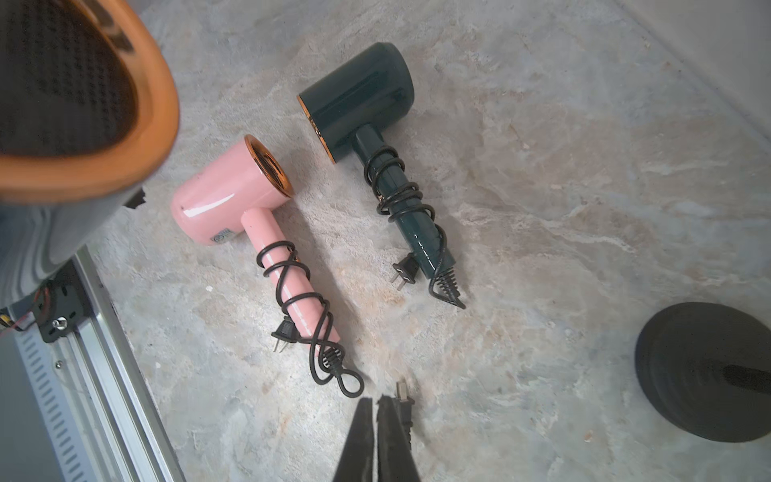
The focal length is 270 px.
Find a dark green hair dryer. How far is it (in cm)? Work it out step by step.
Position in the image: (362, 97)
Edge pixels: (343, 64), (455, 279)
Size in pixels = sqrt((455 - 343)^2 + (279 - 64)^2) = 242 px
True size: about 23.9 cm
Distance from the camera = focal length * true size / size in pixels = 270 * 23.9 / 242 = 26.7 cm
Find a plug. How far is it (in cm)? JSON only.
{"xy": [408, 266], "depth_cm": 29.7}
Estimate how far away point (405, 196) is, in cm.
27.2
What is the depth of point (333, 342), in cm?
27.4
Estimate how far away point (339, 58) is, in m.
0.368
